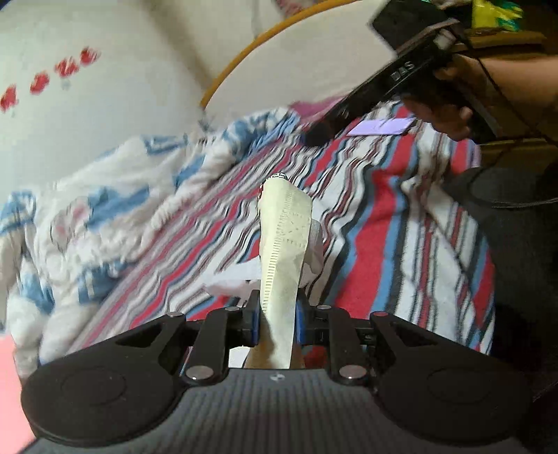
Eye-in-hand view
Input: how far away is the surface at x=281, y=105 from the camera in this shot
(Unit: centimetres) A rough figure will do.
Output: 120 cm.
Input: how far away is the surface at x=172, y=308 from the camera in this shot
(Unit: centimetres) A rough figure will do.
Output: 33 cm.
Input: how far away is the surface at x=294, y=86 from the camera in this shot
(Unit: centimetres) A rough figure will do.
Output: 111 cm.
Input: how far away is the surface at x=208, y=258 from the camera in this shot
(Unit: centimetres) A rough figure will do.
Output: 41 cm.
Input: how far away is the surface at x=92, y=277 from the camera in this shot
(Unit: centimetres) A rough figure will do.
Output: 53 cm.
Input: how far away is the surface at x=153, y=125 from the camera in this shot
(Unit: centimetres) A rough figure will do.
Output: 132 cm.
